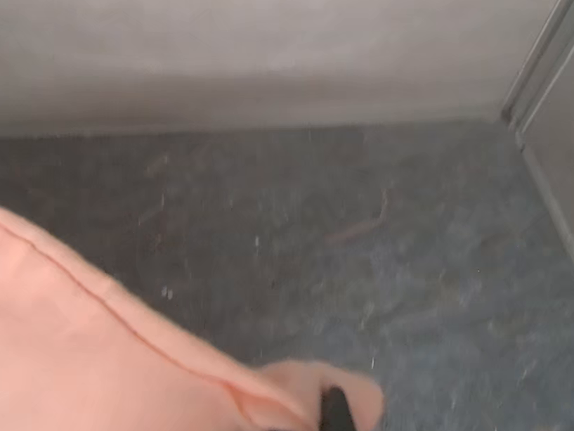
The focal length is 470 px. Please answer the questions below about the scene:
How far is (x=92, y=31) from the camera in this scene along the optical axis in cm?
53.5

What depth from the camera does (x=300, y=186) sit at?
0.596m

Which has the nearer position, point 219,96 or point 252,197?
point 252,197

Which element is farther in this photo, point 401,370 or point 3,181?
point 3,181

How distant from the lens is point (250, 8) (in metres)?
0.522

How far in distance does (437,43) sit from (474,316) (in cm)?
32.0

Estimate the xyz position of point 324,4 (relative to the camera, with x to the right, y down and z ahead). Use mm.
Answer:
(43, -233, 524)

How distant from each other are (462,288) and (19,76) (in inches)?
22.72

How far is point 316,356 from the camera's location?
500mm

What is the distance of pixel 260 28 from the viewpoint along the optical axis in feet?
1.791

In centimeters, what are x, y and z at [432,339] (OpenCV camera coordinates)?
(15.4, 11.9, 51.2)

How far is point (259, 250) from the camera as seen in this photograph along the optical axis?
21.75 inches

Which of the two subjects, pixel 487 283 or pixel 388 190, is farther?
pixel 388 190

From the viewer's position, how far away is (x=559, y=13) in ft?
1.810

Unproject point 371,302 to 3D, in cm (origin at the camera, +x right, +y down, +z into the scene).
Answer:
(9.3, 8.6, 52.8)

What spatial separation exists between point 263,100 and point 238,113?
0.136ft

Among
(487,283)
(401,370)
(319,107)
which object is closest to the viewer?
(401,370)

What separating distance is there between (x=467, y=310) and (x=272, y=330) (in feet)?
0.699

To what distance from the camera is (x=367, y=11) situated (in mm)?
536

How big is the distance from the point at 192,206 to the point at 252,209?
0.072 metres

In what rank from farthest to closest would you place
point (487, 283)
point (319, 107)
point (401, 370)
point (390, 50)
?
1. point (319, 107)
2. point (390, 50)
3. point (487, 283)
4. point (401, 370)

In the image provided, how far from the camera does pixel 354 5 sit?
52.9cm

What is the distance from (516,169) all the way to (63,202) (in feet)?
1.884
